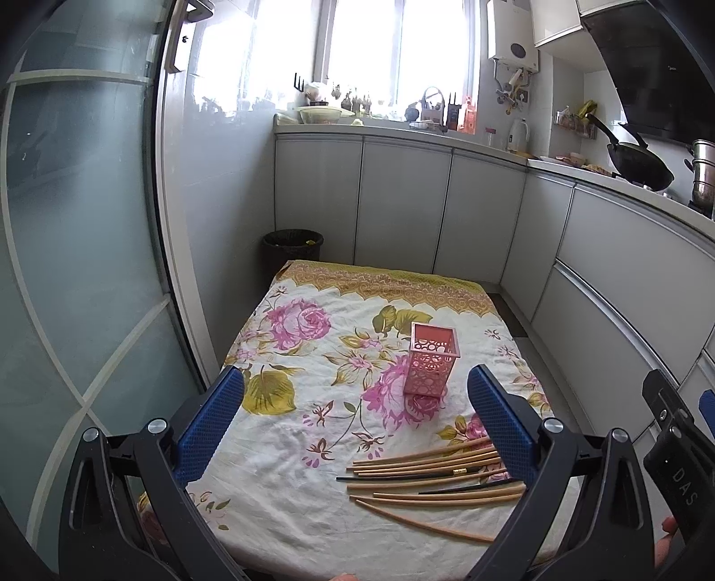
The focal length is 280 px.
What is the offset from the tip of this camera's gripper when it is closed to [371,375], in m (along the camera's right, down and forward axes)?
(0.025, 0.111, 0.344)

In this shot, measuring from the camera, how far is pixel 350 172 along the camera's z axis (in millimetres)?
1142

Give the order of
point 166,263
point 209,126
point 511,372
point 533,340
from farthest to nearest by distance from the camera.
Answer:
1. point 533,340
2. point 209,126
3. point 511,372
4. point 166,263

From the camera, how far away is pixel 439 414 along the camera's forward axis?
403mm

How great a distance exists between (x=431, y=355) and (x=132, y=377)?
1.502ft

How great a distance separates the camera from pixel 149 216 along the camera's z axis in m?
0.327

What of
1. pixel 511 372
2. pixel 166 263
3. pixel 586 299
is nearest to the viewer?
pixel 166 263

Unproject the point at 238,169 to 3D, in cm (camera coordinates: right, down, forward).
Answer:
(-40.4, -41.7, 80.7)

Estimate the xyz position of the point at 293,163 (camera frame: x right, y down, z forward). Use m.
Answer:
(-0.289, -0.584, 1.128)

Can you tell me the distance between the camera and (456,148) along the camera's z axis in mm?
1056

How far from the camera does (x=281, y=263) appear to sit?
41.08 inches

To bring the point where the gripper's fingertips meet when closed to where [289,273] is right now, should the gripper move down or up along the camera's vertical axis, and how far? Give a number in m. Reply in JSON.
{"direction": "up", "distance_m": 0.088}

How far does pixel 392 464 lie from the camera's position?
31.8 cm

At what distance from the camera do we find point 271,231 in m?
1.230

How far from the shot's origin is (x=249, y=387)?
1.347 ft

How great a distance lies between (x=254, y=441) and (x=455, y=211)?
3.986 feet

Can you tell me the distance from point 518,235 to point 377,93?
1249 millimetres

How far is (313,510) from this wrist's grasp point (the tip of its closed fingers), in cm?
26.2

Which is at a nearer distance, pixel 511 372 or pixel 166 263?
pixel 166 263

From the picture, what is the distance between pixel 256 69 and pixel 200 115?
0.416m

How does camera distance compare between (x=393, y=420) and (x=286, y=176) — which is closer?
(x=393, y=420)

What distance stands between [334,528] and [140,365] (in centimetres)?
35.9

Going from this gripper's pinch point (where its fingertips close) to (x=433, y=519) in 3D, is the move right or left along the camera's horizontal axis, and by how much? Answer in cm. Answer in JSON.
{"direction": "right", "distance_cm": 9.4}

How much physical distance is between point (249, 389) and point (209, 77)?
2.494 ft

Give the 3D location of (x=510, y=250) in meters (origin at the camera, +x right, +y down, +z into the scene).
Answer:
(0.795, -0.218, 1.274)

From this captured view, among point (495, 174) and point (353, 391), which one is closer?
point (353, 391)

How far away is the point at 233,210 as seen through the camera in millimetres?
829
